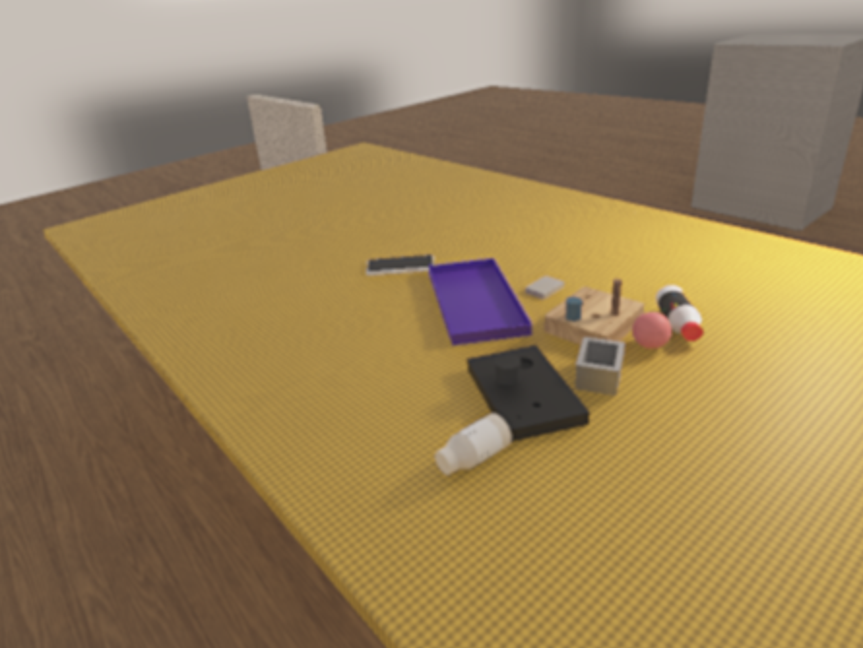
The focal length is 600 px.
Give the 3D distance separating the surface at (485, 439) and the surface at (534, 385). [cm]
14.9
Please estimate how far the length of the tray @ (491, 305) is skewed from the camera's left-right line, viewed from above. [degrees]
82
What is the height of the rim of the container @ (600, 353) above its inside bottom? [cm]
3.6
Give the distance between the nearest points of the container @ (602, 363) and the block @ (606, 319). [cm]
2.9
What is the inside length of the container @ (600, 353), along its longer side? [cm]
6.1
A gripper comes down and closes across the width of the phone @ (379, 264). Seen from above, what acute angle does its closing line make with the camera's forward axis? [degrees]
3
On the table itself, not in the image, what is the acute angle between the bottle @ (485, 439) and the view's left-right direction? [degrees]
38
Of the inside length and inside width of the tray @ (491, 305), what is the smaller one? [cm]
13.4
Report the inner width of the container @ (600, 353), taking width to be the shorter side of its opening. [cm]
4.4
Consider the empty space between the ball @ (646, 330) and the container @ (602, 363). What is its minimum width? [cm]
5.0
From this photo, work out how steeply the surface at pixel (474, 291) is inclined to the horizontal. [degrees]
0
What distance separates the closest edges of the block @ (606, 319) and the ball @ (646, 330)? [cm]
1.4
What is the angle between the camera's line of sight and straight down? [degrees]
59
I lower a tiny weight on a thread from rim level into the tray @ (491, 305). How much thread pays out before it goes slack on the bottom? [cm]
2.0
